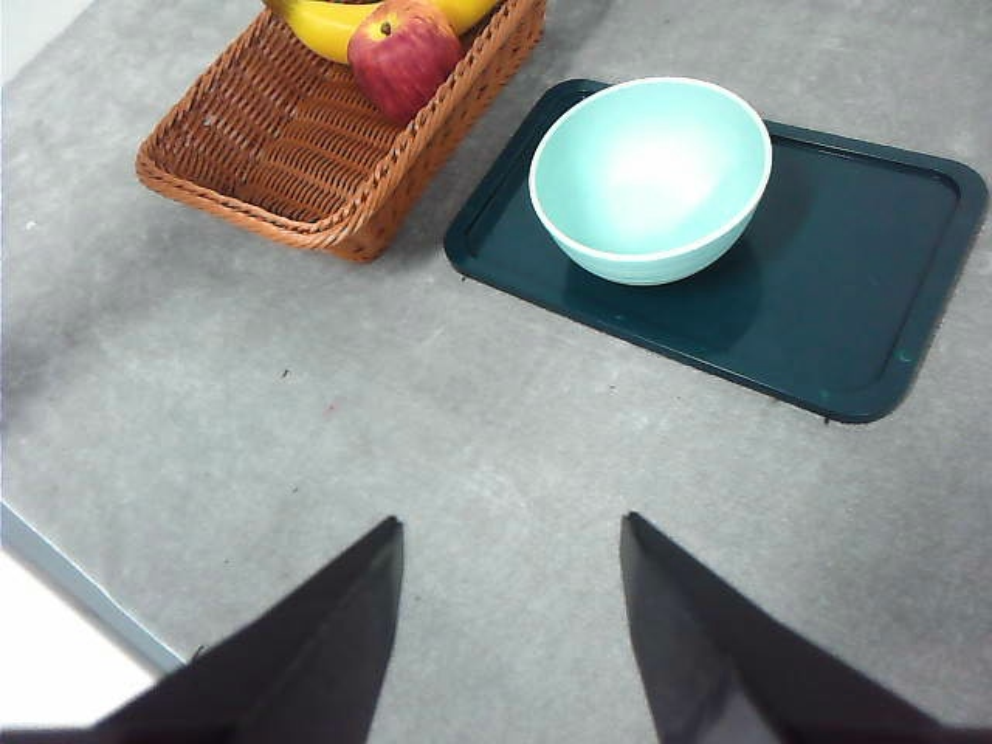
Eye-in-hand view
<question>How should I move, left or right, to get my gripper in line with the dark tray at (817, 313)?</question>
<answer>right</answer>
<question>how much distance between gripper fingers and the red apple at (405, 50)
Round it.</question>
<answer>38 cm</answer>
<question>What is the depth value of the dark tray at (817, 313)? Round it.</question>
<answer>36 cm</answer>
